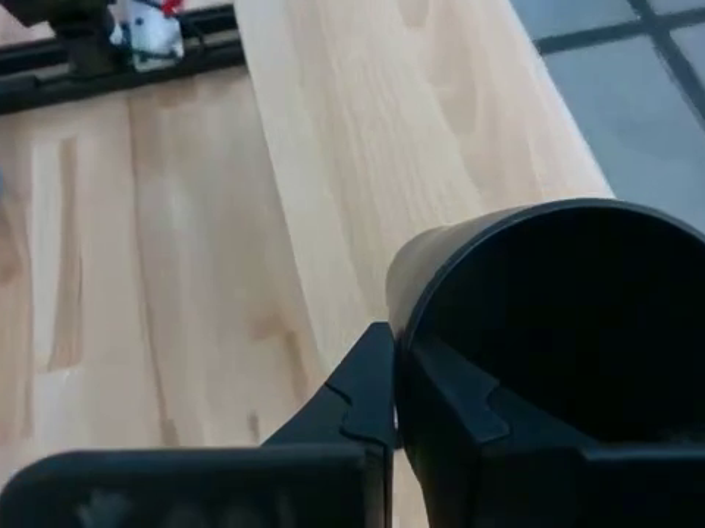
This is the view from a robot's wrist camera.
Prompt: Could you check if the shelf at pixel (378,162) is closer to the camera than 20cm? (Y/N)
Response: N.

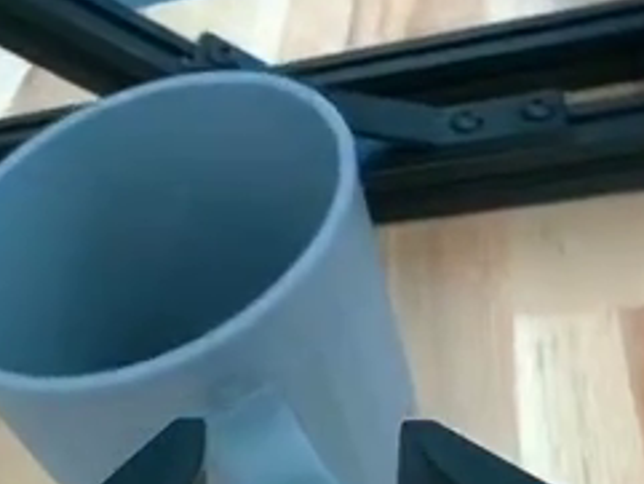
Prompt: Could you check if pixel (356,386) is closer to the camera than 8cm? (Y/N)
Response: N.

